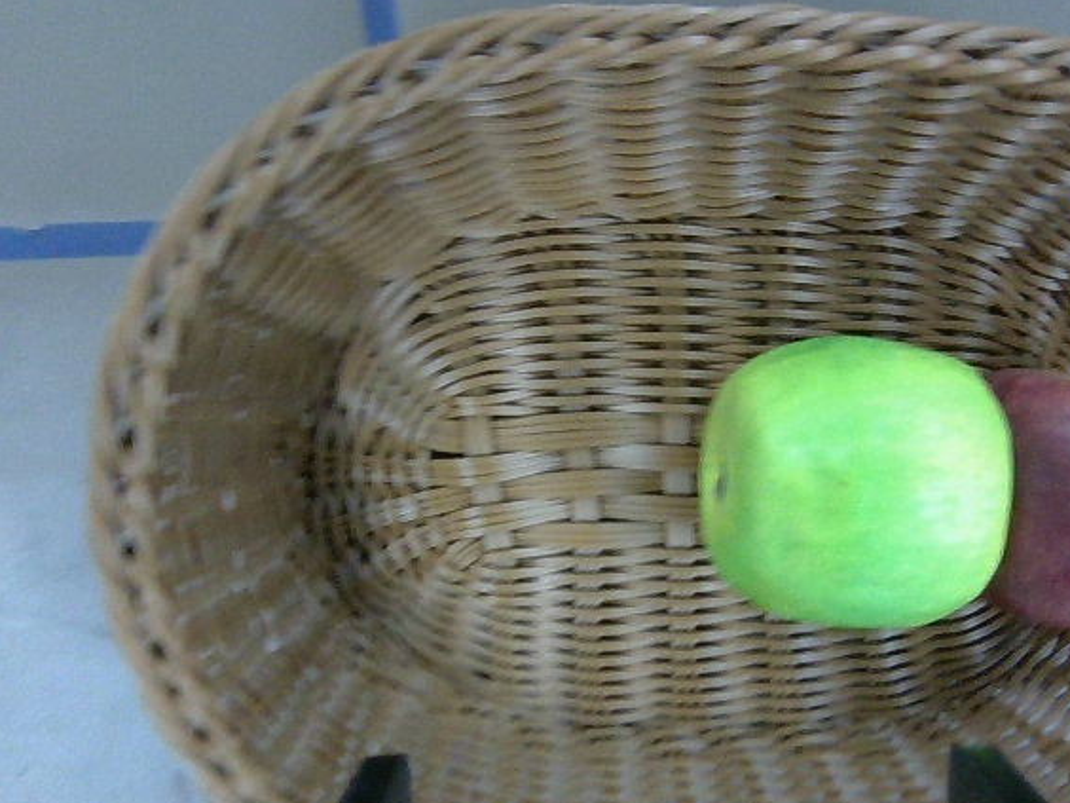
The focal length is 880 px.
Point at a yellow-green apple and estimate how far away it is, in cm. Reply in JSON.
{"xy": [856, 466], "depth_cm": 21.1}
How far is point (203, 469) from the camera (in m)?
0.229
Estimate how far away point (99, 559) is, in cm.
21.2
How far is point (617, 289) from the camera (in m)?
0.271
